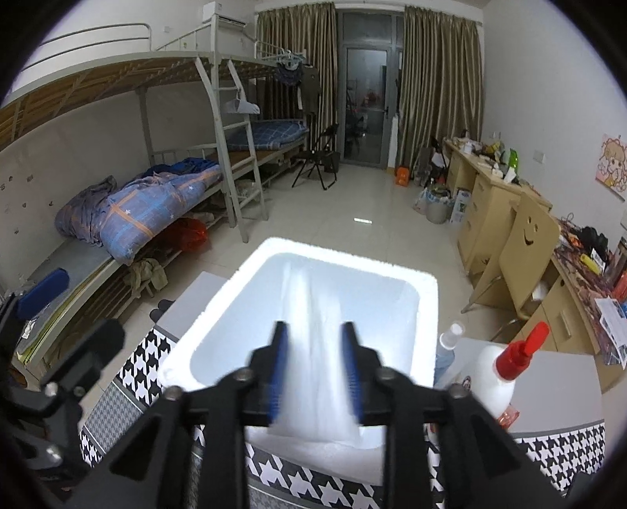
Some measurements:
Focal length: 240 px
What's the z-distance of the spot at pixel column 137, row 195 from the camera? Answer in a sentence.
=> The camera's distance to the spot at pixel column 137, row 195 comes out to 0.94 meters.
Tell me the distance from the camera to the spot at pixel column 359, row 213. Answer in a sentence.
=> In this image, the depth of the spot at pixel column 359, row 213 is roughly 2.23 meters.
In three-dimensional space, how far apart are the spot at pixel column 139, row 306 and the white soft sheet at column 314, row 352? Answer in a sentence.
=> The distance separating the spot at pixel column 139, row 306 and the white soft sheet at column 314, row 352 is roughly 1.67 meters.
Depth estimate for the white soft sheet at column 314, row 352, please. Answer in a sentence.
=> The range from the camera to the white soft sheet at column 314, row 352 is 0.13 meters.
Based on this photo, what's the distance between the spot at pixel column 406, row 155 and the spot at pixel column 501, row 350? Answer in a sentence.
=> The estimated distance from the spot at pixel column 501, row 350 to the spot at pixel column 406, row 155 is 3.43 meters.
